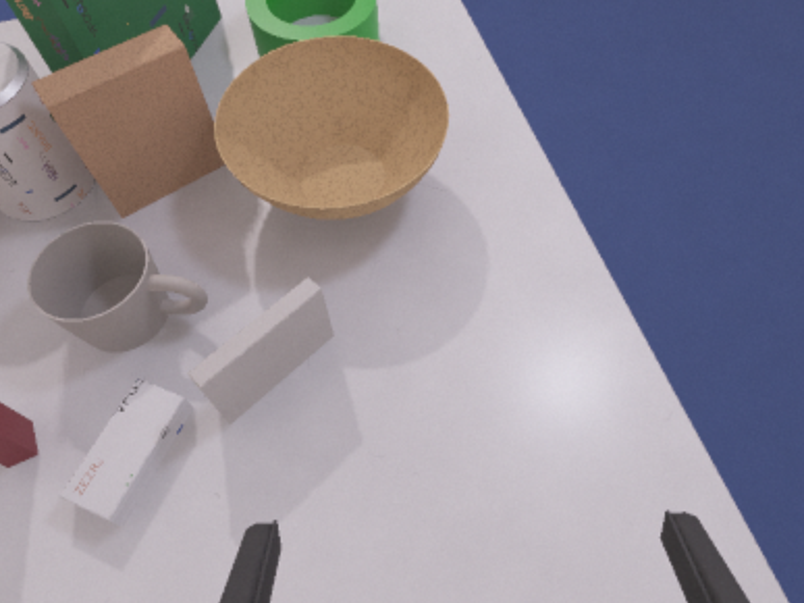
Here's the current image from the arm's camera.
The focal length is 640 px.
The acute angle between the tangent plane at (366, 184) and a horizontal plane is 1°.
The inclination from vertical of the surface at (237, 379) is 0°.
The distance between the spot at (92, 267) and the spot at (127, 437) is 125 millimeters.
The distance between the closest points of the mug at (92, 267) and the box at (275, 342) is 50 millimeters.
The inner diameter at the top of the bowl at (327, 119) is 157 millimeters.
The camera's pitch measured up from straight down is 28°.
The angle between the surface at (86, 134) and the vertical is 0°.
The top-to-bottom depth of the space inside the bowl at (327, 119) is 68 millimeters.
